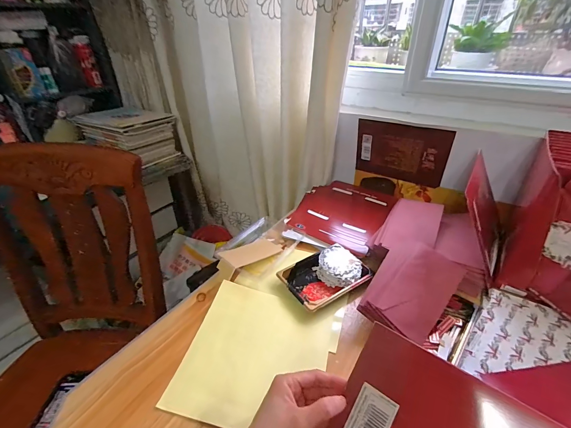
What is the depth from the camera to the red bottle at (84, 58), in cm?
108.4
